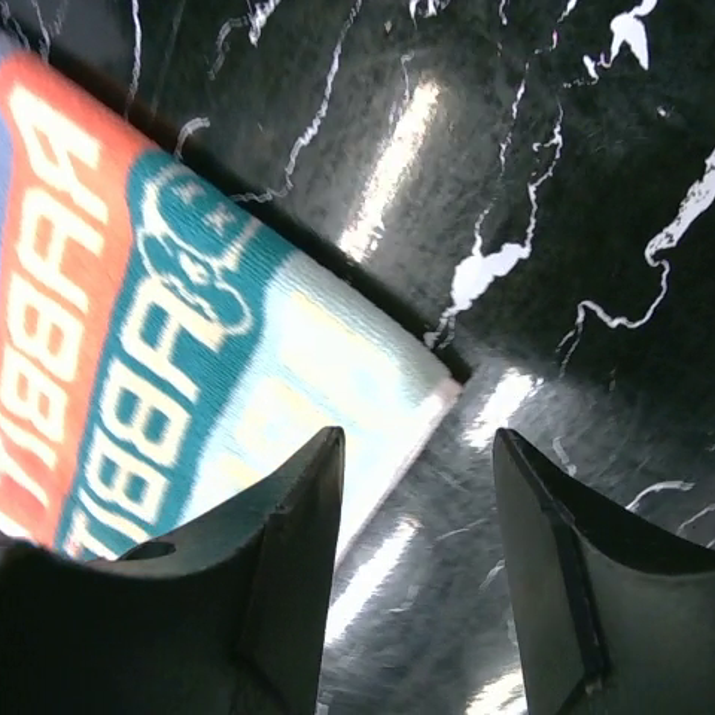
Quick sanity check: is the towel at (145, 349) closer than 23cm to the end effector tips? Yep
